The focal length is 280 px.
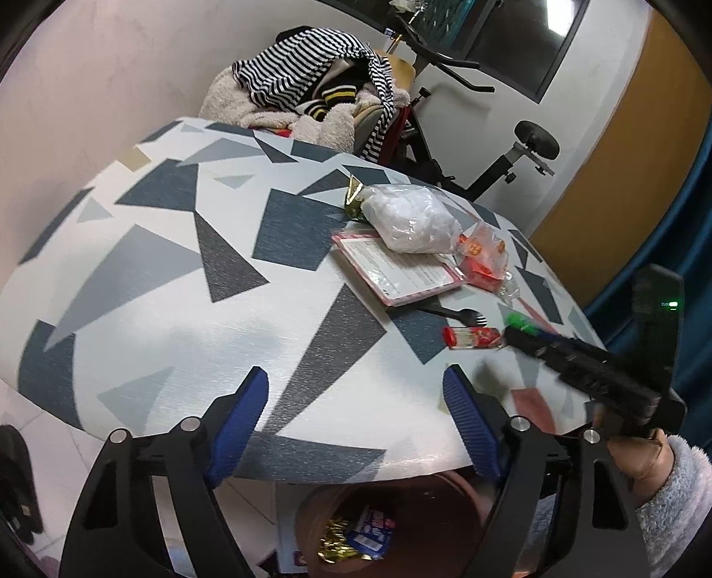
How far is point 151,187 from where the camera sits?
0.26 meters

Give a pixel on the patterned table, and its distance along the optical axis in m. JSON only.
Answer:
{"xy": [176, 266], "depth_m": 0.205}

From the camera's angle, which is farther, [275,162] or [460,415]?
[275,162]

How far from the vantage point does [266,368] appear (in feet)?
0.59

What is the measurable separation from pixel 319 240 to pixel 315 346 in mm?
136

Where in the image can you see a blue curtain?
(697, 230)

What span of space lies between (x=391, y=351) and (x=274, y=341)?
0.10m

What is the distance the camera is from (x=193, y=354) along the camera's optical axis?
0.16 meters

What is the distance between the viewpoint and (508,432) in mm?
69

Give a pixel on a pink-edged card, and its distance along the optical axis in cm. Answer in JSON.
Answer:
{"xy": [396, 270], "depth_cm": 28.5}

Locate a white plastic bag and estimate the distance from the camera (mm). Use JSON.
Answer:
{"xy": [412, 218], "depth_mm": 282}

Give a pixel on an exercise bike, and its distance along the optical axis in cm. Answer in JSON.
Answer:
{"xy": [513, 158], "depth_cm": 88.8}

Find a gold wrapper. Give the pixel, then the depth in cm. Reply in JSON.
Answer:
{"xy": [354, 198], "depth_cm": 33.0}

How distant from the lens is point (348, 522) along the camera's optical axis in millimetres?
383

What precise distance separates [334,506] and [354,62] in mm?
1033

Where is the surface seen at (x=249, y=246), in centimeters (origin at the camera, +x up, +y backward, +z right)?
(4.2, -25.5, -10.4)

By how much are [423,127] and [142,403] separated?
157.9 centimetres

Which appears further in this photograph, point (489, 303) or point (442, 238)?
point (489, 303)

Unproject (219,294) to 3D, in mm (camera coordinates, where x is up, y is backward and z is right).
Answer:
(-4, -205, -110)

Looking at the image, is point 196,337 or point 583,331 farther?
point 583,331

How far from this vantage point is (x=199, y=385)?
151 millimetres

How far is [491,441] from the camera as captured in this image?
0.07 m

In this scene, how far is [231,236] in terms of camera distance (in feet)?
0.83
